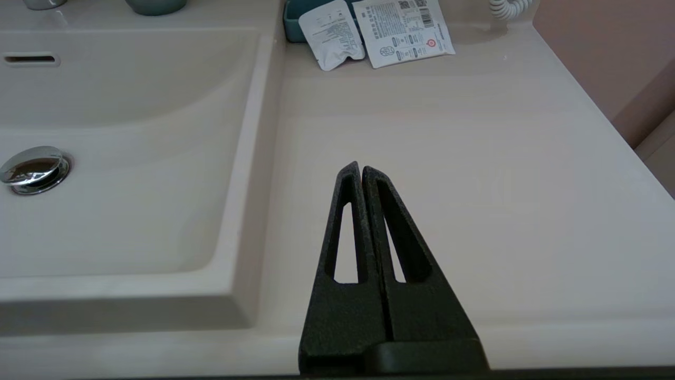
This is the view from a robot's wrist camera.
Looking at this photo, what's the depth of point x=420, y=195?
It's 31.5 cm away.

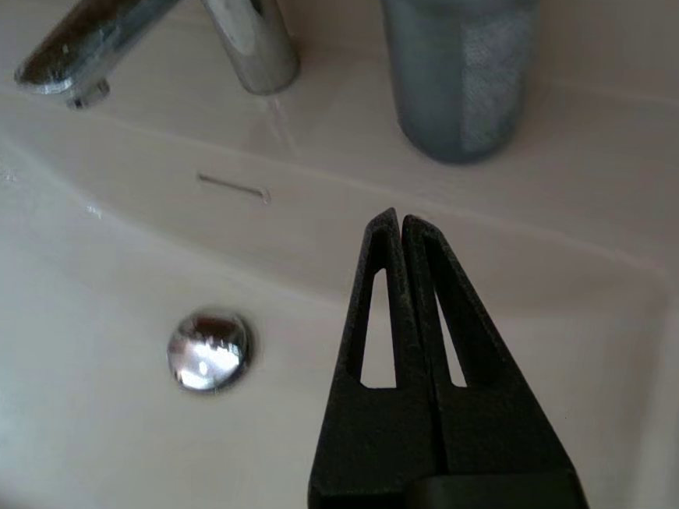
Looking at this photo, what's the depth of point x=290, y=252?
It's 38.3 cm away.

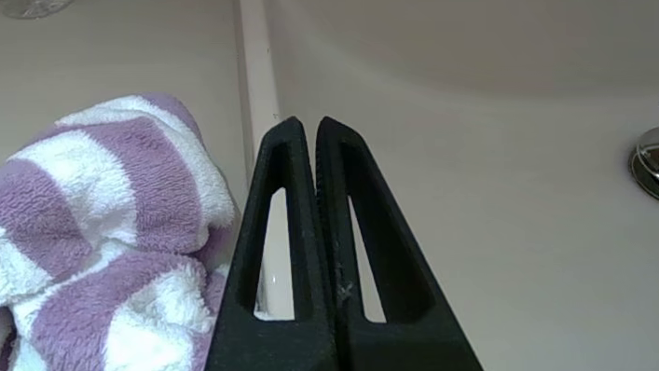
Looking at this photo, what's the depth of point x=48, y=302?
It's 18.3 cm away.

